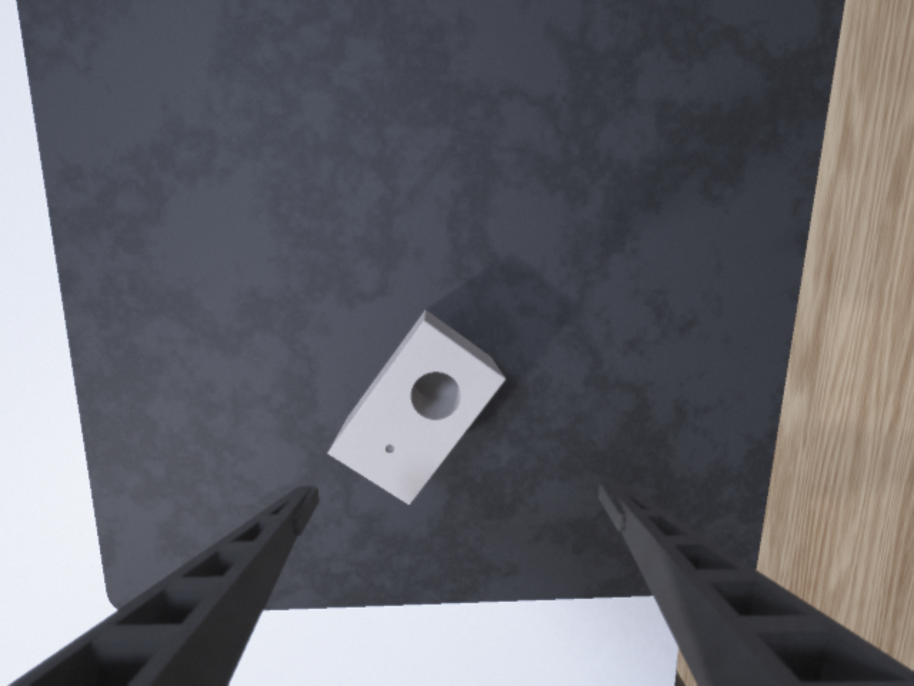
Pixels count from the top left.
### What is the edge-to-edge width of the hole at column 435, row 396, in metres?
0.024

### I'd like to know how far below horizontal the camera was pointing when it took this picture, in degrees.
79

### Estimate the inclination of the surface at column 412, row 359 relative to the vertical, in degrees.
90

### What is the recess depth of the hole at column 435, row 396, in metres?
0.035

